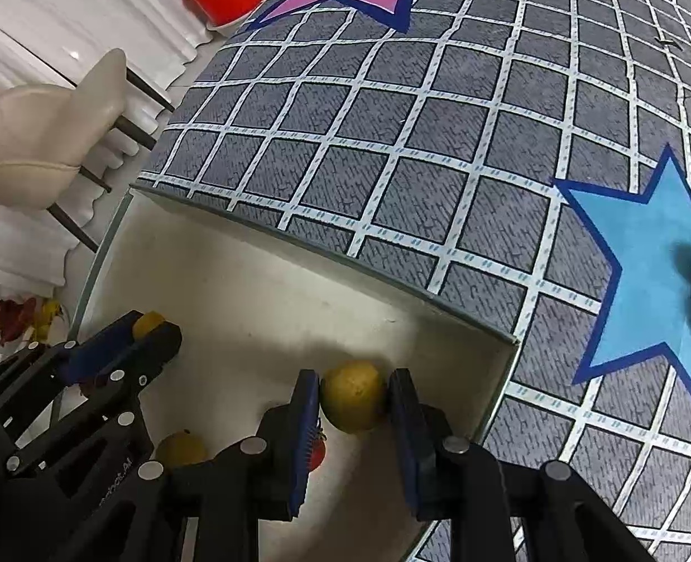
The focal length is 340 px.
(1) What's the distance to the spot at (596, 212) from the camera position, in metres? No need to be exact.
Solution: 0.12 metres.
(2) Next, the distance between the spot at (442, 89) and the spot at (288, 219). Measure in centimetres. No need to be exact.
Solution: 11 centimetres.
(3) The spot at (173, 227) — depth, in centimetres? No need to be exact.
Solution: 19 centimetres.
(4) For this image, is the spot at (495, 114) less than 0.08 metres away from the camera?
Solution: Nope.
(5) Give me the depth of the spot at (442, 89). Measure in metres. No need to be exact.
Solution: 0.16 metres.
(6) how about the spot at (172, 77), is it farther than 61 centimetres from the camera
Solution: Yep.
